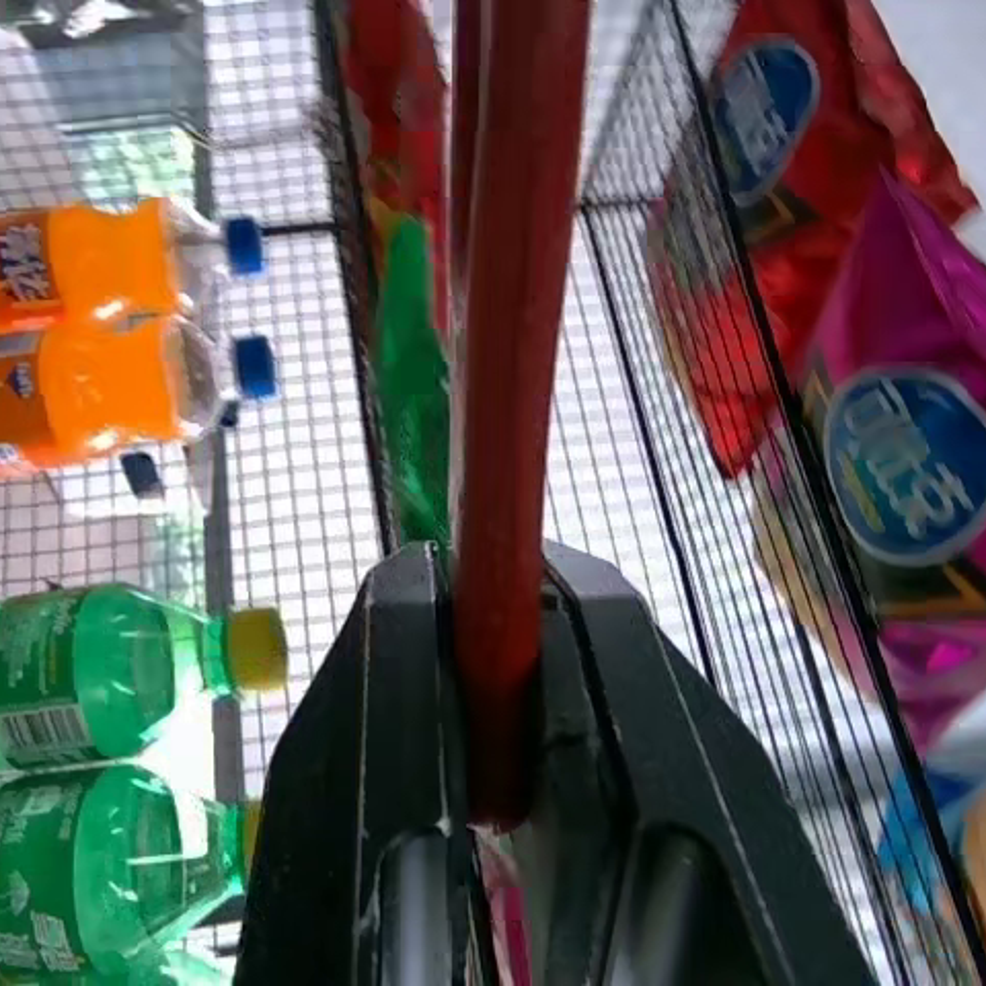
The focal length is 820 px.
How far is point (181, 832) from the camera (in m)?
0.283
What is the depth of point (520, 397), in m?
0.061
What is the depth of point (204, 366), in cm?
39.4
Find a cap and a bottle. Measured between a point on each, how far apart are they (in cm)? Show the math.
Cap: pixel (257, 637), depth ≈ 31.3 cm
Bottle: pixel (68, 676), depth ≈ 28.2 cm
Offset across the image ≈ 6.2 cm
Depth offset = 31.3 - 28.2 = 3.1 cm
Straight-line distance = sqrt(offset across the image^2 + depth offset^2) = sqrt(6.2^2 + 3.1^2) = 6.9 cm
